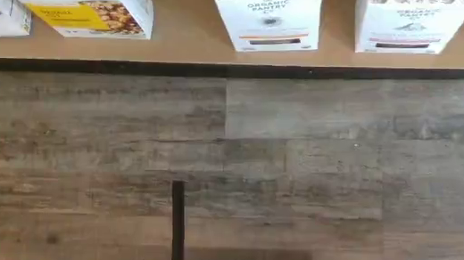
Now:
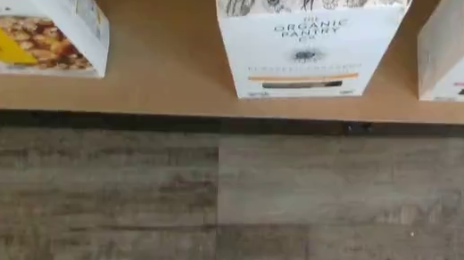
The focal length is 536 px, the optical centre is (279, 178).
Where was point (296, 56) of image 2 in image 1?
[265, 22]
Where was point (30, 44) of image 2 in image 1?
[107, 17]
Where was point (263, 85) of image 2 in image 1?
[250, 42]
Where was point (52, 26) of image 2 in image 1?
[121, 6]
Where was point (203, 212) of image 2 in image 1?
[215, 130]
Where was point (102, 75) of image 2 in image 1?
[148, 37]
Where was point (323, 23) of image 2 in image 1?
[275, 2]
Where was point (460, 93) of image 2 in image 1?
[376, 46]
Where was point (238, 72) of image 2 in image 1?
[232, 33]
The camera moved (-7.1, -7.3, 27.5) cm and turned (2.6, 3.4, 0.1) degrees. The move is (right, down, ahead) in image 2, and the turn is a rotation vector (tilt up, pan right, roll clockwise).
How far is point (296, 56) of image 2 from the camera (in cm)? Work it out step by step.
Match in image 1: (265, 22)
Lens distortion: small
With the camera's turn undone = (265, 22) rotated by (-2.6, -3.4, -0.1) degrees = (233, 48)
Parallax in x = 233 - 296 = -63 px
Pixels from centre = 233 - 279 = -46 px
Depth = (focal length × move right - pixels from centre × move ahead) / parallax = (536 × (-7.1) - (-46) × 27.5) / (-63) = (-3805.6 - (-1265)) / (-63) = -2540.6 / (-63) = 40.3 cm
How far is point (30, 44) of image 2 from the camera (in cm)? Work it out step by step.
Match in image 1: (107, 17)
Lens distortion: small
With the camera's turn undone = (107, 17) rotated by (-2.6, -3.4, -0.1) degrees = (73, 40)
Parallax in x = 73 - 30 = 43 px
Pixels from centre = 73 - 279 = -206 px
Depth = (focal length × move right - pixels from centre × move ahead) / parallax = (536 × (-7.1) - (-206) × 27.5) / 43 = (-3805.6 - (-5665)) / 43 = 1859.4 / 43 = 43.2 cm
